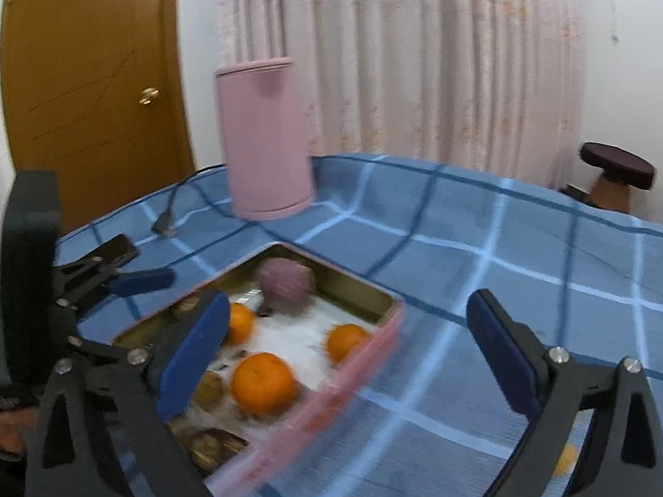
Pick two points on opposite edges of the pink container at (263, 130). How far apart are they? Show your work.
Actual size ≈ 12.7 cm
Edges: (223, 147), (308, 132)
Size in pixels = √((308 - 223)² + (147 - 132)²) = 86 px
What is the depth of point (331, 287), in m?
0.269
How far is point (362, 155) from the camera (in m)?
0.507
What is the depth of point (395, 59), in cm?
113.0
